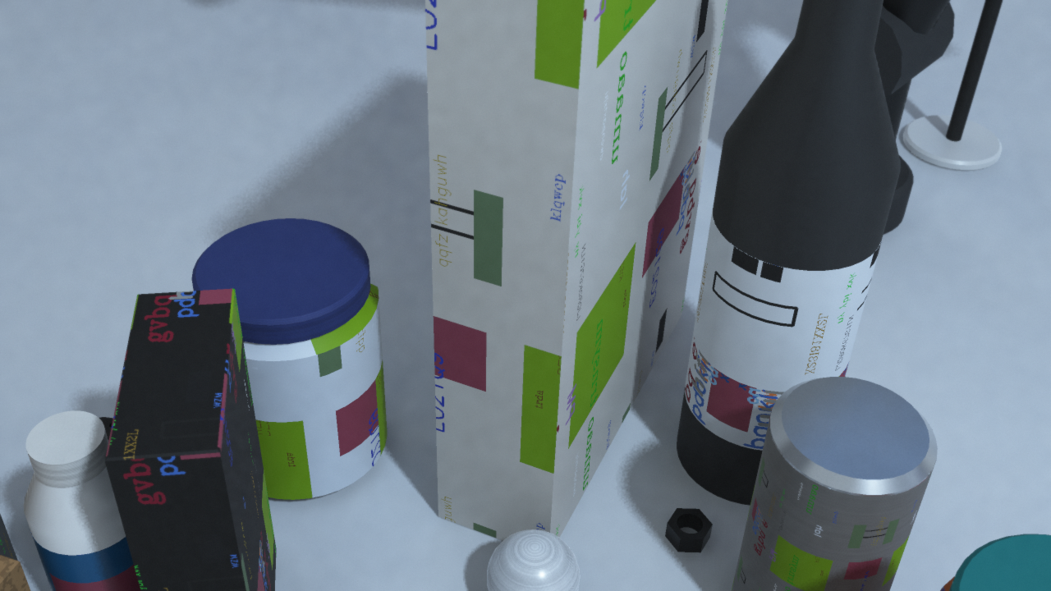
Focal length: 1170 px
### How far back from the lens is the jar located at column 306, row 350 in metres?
0.526

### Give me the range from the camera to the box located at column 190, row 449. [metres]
0.394

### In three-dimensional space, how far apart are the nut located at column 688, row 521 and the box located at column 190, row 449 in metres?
0.274

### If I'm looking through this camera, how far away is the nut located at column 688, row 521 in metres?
0.579

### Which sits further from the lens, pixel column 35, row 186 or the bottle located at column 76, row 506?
pixel column 35, row 186

